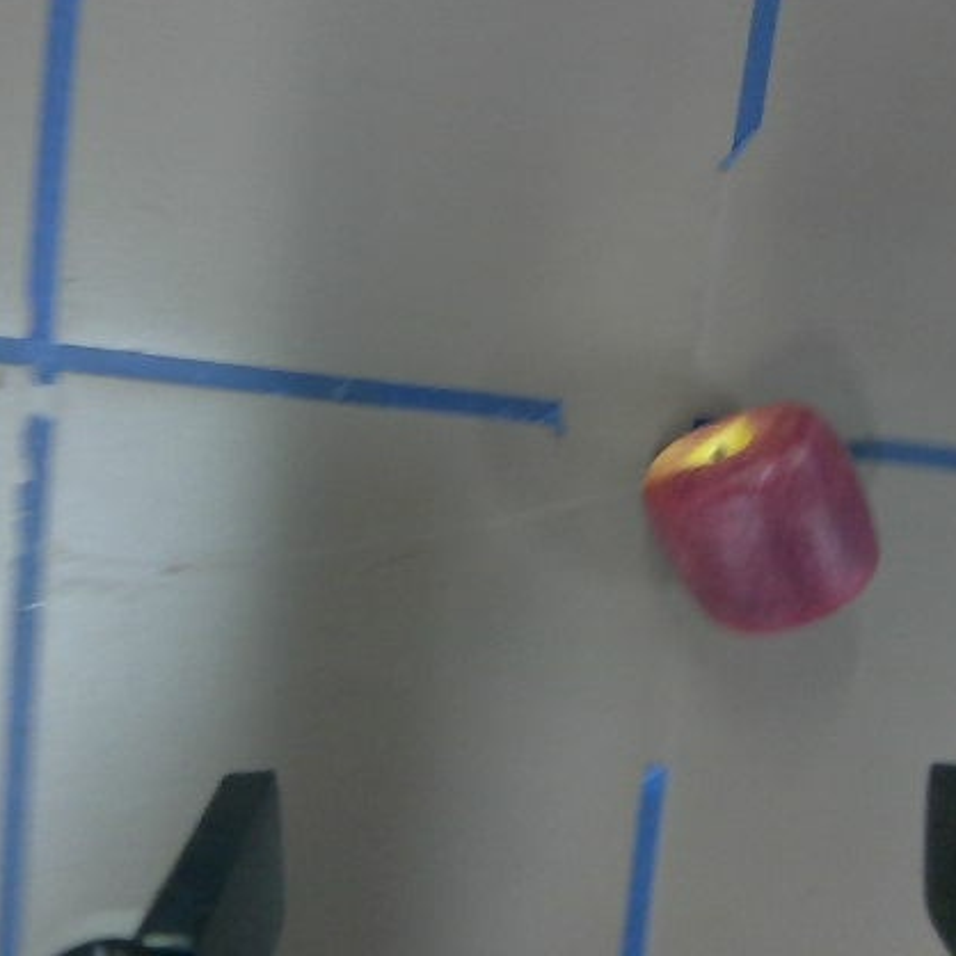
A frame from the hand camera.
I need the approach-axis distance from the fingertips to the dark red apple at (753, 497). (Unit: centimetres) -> 18.5 cm
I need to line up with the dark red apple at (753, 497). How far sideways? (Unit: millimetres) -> right: 63 mm
